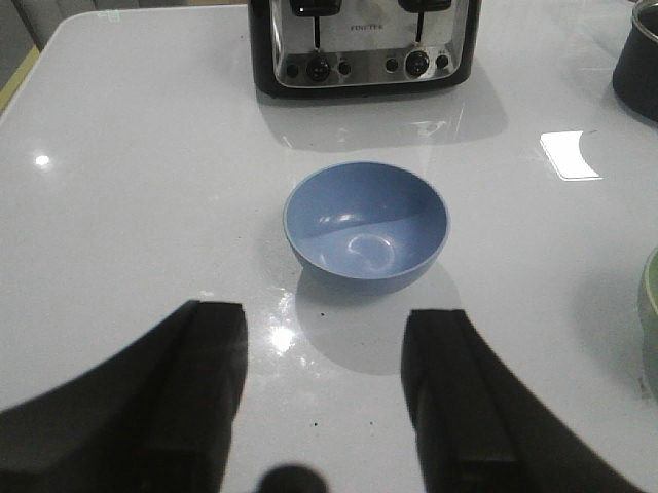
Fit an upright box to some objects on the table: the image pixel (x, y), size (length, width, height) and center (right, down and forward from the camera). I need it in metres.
blue bowl: [367, 228], [0.132, 0.129, 0.059], [0.029, -0.009, 0.427] m

